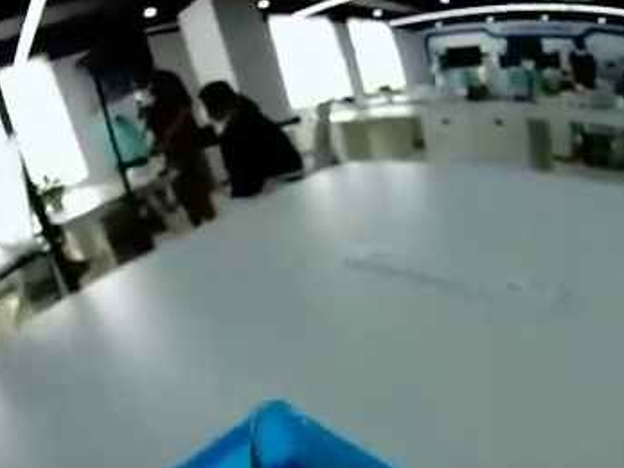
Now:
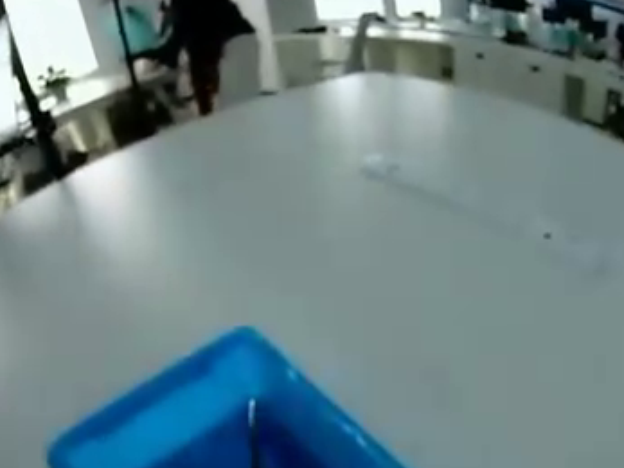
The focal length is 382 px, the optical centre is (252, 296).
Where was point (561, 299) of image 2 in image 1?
[529, 338]
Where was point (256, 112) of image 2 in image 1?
[244, 217]
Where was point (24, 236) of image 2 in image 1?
[51, 343]
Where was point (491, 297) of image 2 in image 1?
[467, 350]
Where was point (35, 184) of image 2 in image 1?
[40, 293]
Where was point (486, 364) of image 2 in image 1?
[467, 403]
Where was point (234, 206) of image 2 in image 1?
[242, 307]
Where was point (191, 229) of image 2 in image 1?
[208, 331]
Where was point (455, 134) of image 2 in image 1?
[427, 211]
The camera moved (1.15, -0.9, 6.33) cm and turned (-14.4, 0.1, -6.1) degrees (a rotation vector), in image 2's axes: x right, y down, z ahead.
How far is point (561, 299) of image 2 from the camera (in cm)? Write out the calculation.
Match in image 1: (529, 338)
Lens distortion: too large to triangulate
Depth ≈ 23.2 cm
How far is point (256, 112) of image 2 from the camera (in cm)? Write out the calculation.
Match in image 1: (244, 217)
Lens distortion: too large to triangulate
Depth ≈ 71.3 cm
